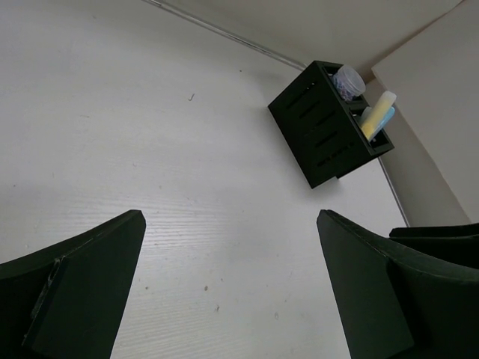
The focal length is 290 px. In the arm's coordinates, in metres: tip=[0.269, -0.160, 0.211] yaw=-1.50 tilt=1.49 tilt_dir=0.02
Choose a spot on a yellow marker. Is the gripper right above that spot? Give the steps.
Yellow marker: at (386, 100)
Spot straight below the gripper: (123, 293)
Gap right in the picture ≈ 0.318 m
Gap up in the picture ≈ 0.316 m
Picture right, in the arm's axes = (cos(yaw), sin(yaw)) = (cos(-1.50), sin(-1.50)) = (0.071, -0.997)
Picture up, in the arm's axes = (-sin(yaw), cos(yaw)) = (0.997, 0.071)
Move = gap right * picture right + gap up * picture up = 0.318 * (0.071, -0.997) + 0.316 * (0.997, 0.071) = (0.338, -0.295) m
Goal = tip + move = (0.269, -0.160) + (0.338, -0.295) = (0.607, -0.455) m
Distance to move = sqrt(0.338^2 + (-0.295)^2) = 0.449 m
Lined up (within 0.02 m)? 0.449 >= 0.02, so no
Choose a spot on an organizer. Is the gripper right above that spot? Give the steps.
Organizer: at (328, 143)
Spot straight below the gripper: (123, 293)
Gap right in the picture ≈ 0.266 m
Gap up in the picture ≈ 0.264 m
Picture right, in the arm's axes = (cos(yaw), sin(yaw)) = (cos(-1.50), sin(-1.50)) = (0.071, -0.997)
Picture up, in the arm's axes = (-sin(yaw), cos(yaw)) = (0.997, 0.071)
Move = gap right * picture right + gap up * picture up = 0.266 * (0.071, -0.997) + 0.264 * (0.997, 0.071) = (0.282, -0.246) m
Goal = tip + move = (0.269, -0.160) + (0.282, -0.246) = (0.551, -0.406) m
Distance to move = sqrt(0.282^2 + (-0.246)^2) = 0.374 m
Lined up (within 0.02 m)? 0.374 >= 0.02, so no
